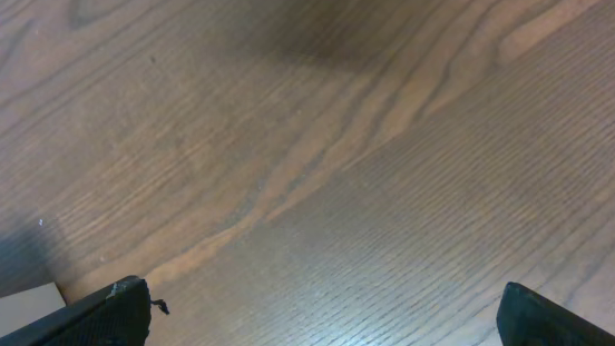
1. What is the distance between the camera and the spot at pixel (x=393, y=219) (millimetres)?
Roughly 281 millimetres.
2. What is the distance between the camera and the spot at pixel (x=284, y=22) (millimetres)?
Roughly 304 millimetres.
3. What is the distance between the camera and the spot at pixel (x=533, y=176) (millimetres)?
Roughly 263 millimetres.
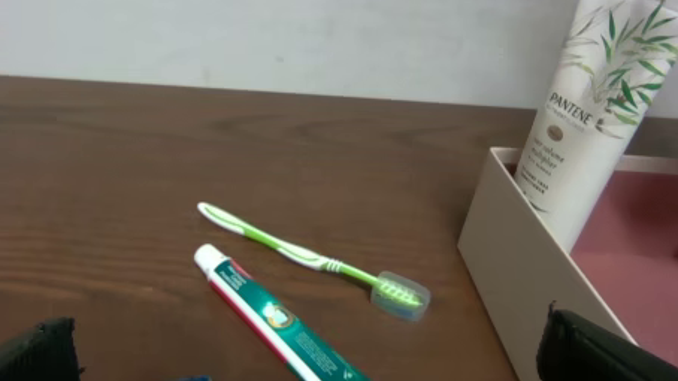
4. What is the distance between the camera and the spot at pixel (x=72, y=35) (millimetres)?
Roughly 532 millimetres.
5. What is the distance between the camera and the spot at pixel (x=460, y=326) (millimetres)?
Roughly 334 millimetres.
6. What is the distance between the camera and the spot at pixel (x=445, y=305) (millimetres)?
Roughly 347 millimetres.
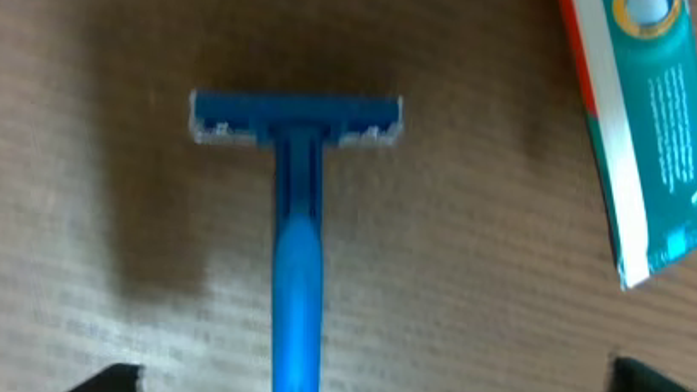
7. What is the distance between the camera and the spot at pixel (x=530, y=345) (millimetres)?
Roughly 146 millimetres.
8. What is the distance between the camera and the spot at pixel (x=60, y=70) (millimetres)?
Roughly 114 millimetres.
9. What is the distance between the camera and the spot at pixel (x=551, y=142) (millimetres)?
Roughly 131 millimetres.
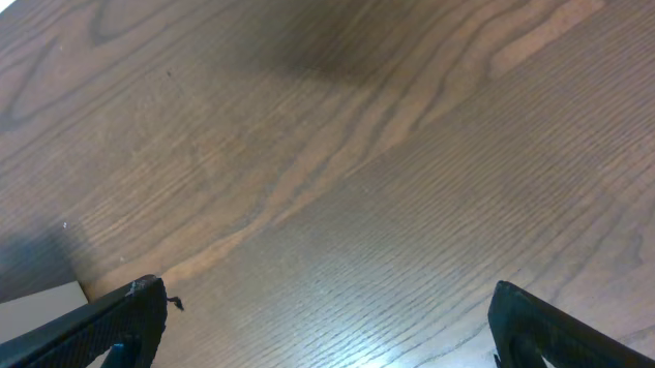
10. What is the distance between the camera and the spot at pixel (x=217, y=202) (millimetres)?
Roughly 307 millimetres.
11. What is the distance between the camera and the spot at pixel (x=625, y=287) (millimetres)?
Roughly 257 millimetres.
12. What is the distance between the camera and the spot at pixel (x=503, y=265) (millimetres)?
Roughly 270 millimetres.
